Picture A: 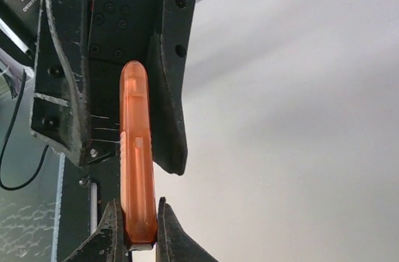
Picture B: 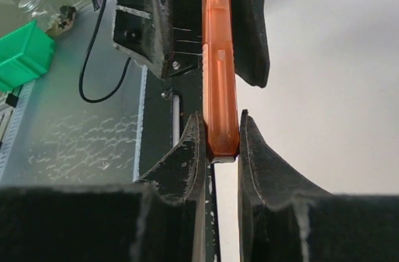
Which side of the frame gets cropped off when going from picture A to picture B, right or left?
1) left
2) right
2
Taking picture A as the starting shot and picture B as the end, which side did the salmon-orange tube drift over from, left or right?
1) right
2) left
2
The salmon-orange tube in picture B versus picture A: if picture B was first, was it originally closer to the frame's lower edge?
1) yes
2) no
2
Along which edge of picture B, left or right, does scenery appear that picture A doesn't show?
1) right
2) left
2
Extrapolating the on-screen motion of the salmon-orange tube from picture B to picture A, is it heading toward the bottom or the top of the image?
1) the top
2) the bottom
2
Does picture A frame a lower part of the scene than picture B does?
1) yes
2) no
2
